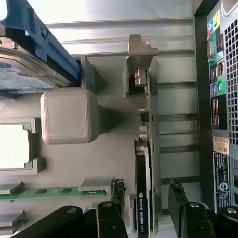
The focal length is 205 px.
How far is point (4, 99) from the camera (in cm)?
24.1
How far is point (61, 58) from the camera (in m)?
0.156
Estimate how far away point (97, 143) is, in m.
0.248
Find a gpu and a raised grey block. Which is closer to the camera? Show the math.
Gpu: pixel (144, 156), depth ≈ 17.6 cm
Raised grey block: pixel (68, 116), depth ≈ 10.9 cm
Compare the depths: 10.9 < 17.6
Closer: raised grey block
